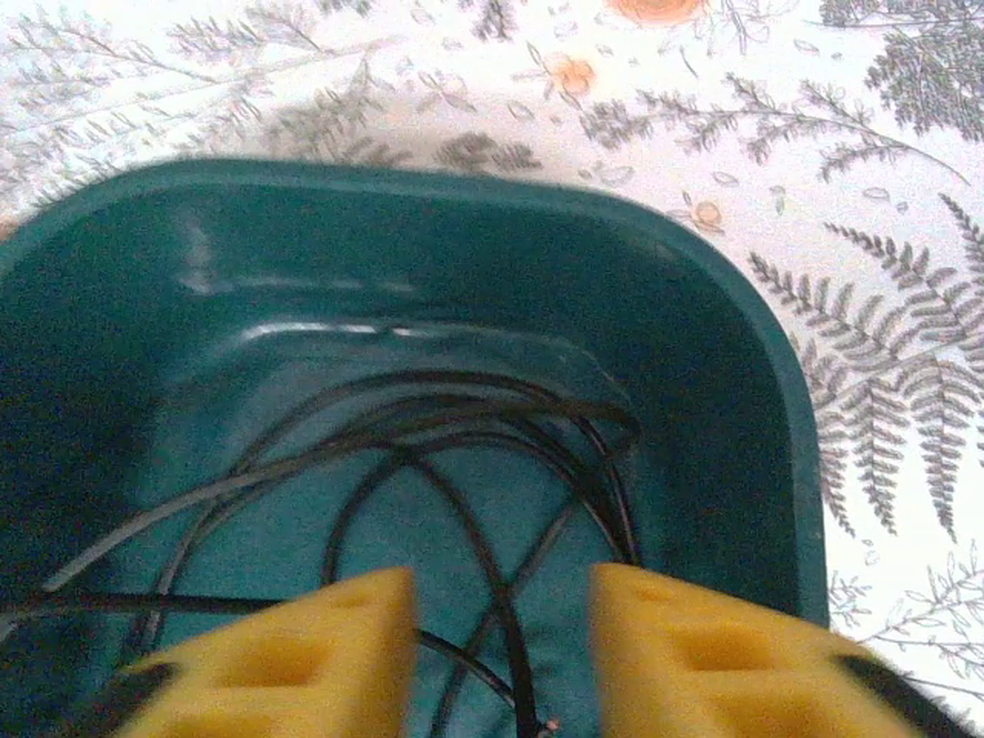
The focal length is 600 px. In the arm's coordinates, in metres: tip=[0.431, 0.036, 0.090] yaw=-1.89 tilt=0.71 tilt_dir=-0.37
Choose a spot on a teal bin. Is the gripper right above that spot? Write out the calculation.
Teal bin: pixel (182, 300)
Spot straight below the gripper: (491, 571)
Gap right in the picture ≈ -0.075 m
Gap up in the picture ≈ 0.066 m
Picture right, in the arm's axes = (cos(yaw), sin(yaw)) = (cos(-1.89), sin(-1.89)) = (-0.314, -0.949)
Picture up, in the arm's axes = (-sin(yaw), cos(yaw)) = (0.949, -0.314)
Move = gap right × picture right + gap up × picture up = -0.075 × (-0.314, -0.949) + 0.066 × (0.949, -0.314) = (0.086, 0.050) m
Goal = tip + move = (0.431, 0.036) + (0.086, 0.050) = (0.517, 0.086) m
Length of the move = √(0.086² + 0.050²) = 0.099 m
Lined up (within 0.02 m)? 0.099 ≥ 0.02, so no
